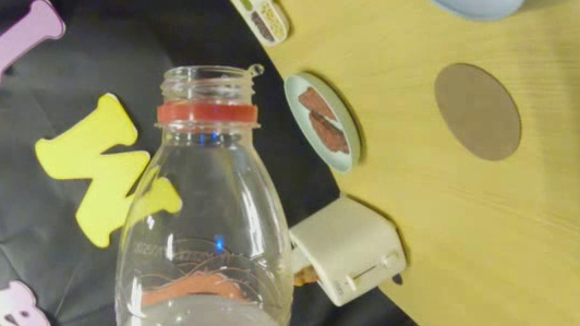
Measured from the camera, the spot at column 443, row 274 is 43.3 cm away.
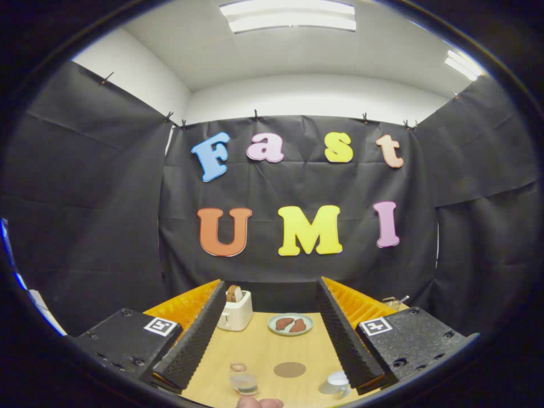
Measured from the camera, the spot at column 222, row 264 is 92.2 cm away.
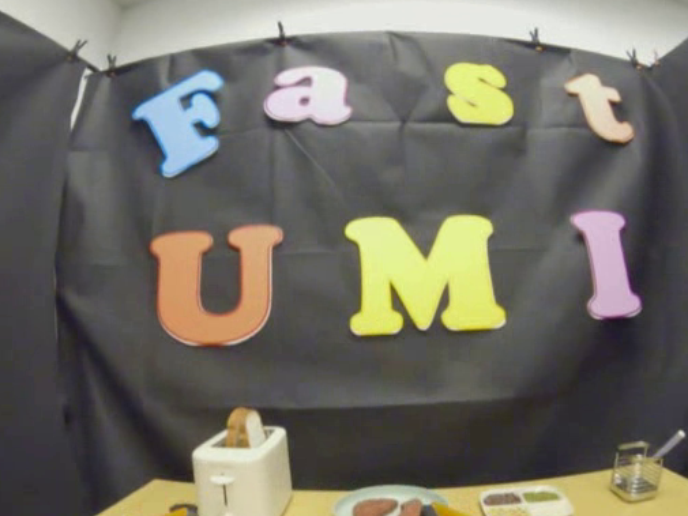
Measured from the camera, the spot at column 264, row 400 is 88.3 cm away.
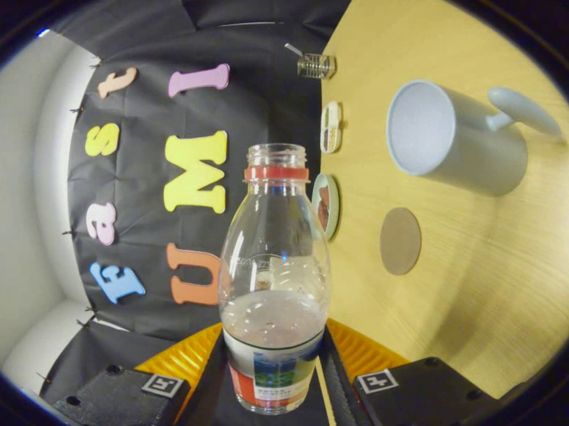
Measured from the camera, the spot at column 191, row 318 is 84.3 cm away.
